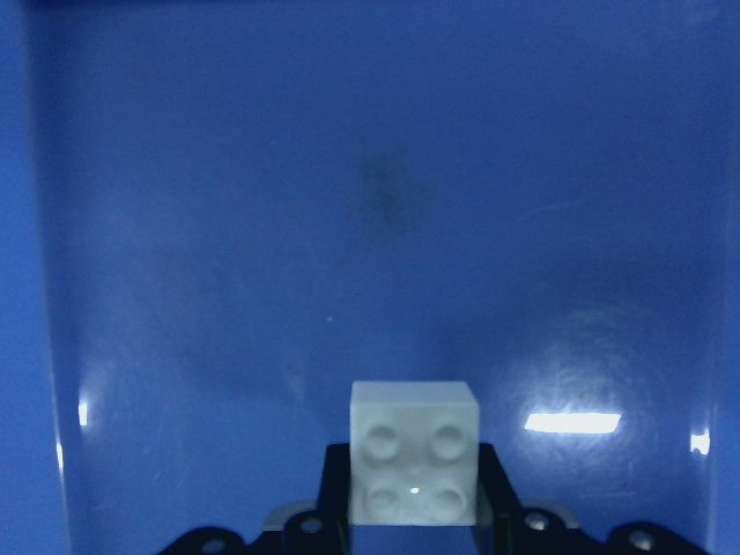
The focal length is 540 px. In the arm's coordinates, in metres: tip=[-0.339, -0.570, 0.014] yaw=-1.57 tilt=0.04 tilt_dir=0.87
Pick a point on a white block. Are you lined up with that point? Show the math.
White block: pixel (412, 428)
Spot straight below the gripper: (414, 471)
Gap right in the image ≈ -0.001 m
Gap up in the image ≈ 0.022 m
Image right, in the arm's axes = (cos(yaw), sin(yaw)) = (cos(-1.57), sin(-1.57)) = (0.001, -1.000)
Image up, in the arm's axes = (-sin(yaw), cos(yaw)) = (1.000, 0.001)
Move = gap right × image right + gap up × image up = -0.001 × (0.001, -1.000) + 0.022 × (1.000, 0.001) = (0.022, 0.001) m
Target = tip + move = (-0.339, -0.570) + (0.022, 0.001) = (-0.317, -0.569) m
Length of the move = √(0.022² + 0.001²) = 0.022 m
Lined up (within 0.02 m)? 0.022 ≥ 0.02, so no
